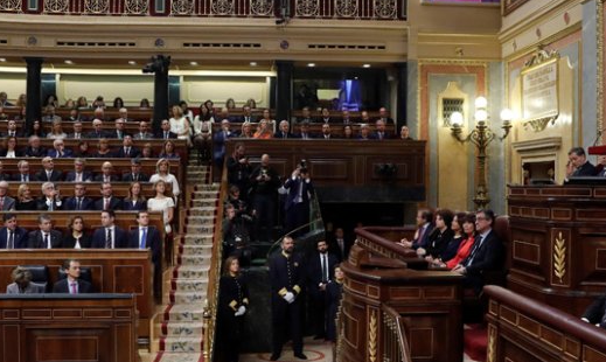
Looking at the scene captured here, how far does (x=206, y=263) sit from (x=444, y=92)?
6195 millimetres

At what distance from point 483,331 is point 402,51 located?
354 inches

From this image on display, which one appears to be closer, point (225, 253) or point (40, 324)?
point (40, 324)

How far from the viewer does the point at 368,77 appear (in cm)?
1680

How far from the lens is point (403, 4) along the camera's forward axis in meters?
14.1

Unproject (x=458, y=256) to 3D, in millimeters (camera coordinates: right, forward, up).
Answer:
(1391, 6423, -675)

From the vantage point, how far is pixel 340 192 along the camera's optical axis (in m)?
12.5

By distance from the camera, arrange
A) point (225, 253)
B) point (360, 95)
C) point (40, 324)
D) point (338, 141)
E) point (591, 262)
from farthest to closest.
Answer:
point (360, 95) > point (338, 141) > point (225, 253) > point (40, 324) > point (591, 262)

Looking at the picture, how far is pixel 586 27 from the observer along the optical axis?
29.1 feet

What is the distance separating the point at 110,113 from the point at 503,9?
7873mm

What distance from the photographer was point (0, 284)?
745cm

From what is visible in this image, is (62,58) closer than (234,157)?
No

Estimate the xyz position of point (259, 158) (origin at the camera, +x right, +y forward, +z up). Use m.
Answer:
(-0.72, 12.22, 0.38)

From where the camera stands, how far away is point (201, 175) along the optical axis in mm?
11895

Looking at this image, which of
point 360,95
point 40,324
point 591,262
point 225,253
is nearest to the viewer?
point 591,262

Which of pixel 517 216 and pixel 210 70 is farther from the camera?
pixel 210 70

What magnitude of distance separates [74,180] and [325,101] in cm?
781

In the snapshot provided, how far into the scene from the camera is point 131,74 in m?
17.6

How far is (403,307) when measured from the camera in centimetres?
430

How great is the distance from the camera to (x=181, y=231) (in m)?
9.96

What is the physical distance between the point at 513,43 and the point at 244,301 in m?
6.94

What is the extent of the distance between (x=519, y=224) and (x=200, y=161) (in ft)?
26.7

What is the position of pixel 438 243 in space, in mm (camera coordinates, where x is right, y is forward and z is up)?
(1366, 7242, -631)
